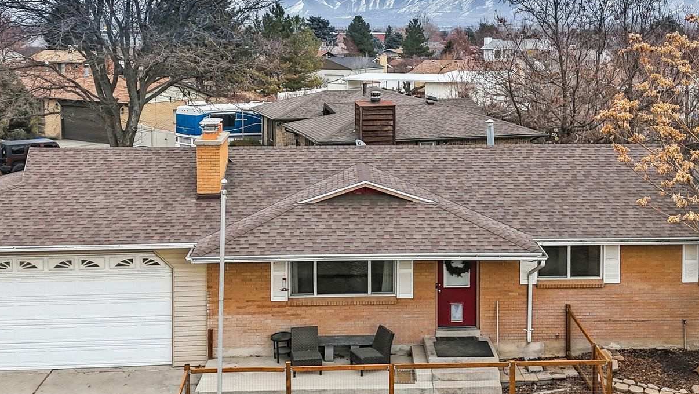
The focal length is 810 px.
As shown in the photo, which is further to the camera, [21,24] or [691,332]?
[21,24]

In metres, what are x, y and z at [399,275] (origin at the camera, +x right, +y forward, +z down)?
(1.02, 16.65, 1.61)

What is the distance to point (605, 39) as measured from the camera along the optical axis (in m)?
39.1

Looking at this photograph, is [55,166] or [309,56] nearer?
[55,166]

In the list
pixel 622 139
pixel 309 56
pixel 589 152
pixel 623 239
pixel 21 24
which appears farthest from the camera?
pixel 309 56

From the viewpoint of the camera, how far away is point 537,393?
1534 cm

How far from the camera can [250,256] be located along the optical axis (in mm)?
15436

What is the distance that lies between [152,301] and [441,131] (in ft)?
55.5

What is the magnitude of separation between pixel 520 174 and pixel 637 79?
75.0ft

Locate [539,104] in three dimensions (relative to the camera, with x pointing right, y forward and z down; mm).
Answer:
(8944, 37617, -4340)

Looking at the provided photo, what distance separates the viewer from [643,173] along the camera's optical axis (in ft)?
60.4

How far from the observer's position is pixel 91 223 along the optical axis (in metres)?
16.7

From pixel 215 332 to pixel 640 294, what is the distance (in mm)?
8988

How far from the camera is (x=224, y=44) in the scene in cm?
3745

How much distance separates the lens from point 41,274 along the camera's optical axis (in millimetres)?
16456

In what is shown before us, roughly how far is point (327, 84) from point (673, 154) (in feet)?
194

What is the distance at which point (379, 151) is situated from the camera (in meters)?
20.2

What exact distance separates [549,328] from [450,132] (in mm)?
14668

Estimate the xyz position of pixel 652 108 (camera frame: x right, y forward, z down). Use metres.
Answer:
(6.40, 16.81, -1.86)

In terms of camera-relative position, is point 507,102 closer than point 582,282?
No

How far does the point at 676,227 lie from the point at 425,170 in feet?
19.3

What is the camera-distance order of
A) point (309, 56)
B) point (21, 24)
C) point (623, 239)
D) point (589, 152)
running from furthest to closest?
point (309, 56) > point (21, 24) > point (589, 152) > point (623, 239)

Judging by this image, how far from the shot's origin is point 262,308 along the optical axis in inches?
654
